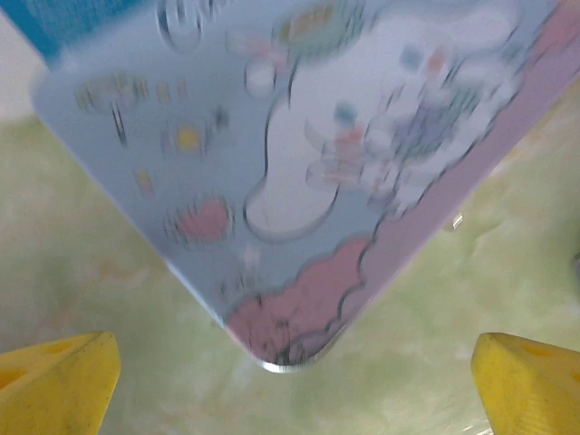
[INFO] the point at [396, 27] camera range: 12.9cm.
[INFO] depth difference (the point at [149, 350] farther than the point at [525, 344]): 7.9cm.
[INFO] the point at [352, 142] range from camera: 11.3cm.
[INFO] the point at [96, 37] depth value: 12.3cm.
